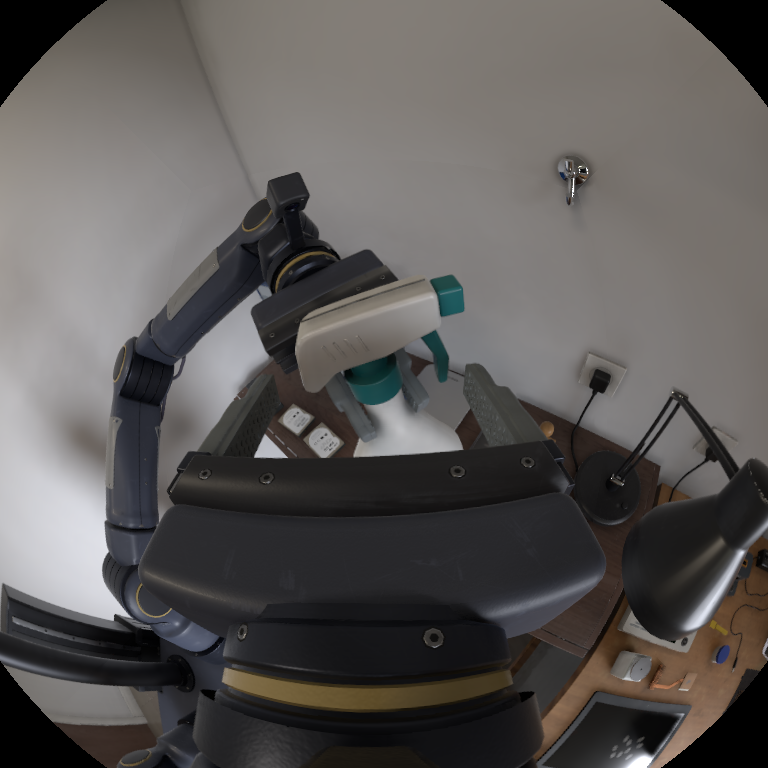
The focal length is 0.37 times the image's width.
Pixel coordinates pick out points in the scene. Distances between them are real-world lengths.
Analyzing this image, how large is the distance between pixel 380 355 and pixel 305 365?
0.04m

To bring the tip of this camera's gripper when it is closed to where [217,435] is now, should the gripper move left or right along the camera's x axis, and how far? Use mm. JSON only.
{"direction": "left", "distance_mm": 62}

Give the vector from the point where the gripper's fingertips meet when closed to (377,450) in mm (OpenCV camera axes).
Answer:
(3, 50, 46)

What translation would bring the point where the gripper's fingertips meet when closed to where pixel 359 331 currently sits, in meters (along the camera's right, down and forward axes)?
(-0.003, -0.025, -0.028)

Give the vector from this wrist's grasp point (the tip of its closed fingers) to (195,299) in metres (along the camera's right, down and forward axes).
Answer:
(-0.202, -0.094, 0.097)

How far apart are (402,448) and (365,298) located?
11.6 cm

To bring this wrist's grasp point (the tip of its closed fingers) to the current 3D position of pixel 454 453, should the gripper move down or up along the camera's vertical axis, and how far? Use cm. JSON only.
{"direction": "down", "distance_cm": 2.0}

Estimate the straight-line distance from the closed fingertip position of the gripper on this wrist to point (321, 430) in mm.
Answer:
590

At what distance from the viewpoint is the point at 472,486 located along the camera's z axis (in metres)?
0.07

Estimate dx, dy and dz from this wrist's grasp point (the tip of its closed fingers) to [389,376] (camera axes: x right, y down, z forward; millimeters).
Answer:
(11, -4, -4)

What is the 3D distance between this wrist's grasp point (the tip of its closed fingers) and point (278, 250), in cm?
14.7

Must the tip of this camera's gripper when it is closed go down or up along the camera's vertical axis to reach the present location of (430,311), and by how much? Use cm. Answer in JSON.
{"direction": "up", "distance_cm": 3.4}

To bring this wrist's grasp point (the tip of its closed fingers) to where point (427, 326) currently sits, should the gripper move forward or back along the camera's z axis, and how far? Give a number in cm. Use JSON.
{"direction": "back", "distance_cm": 2.6}

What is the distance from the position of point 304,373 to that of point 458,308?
0.09m

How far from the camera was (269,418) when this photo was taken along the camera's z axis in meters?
0.15

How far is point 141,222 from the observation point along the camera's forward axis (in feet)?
1.64

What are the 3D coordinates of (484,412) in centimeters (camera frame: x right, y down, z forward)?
(4.8, 1.4, 13.0)

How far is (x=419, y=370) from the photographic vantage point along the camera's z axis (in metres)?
0.79

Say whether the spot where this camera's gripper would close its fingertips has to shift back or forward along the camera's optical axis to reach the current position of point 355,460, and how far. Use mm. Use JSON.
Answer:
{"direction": "back", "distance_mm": 88}

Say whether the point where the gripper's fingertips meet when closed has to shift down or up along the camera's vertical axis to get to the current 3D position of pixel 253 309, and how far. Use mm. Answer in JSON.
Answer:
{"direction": "up", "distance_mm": 57}
